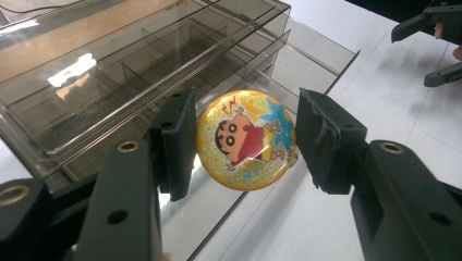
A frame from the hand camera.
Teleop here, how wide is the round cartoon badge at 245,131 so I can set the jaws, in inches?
around 1.5 in
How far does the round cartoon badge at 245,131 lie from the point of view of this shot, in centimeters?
around 9.4 cm
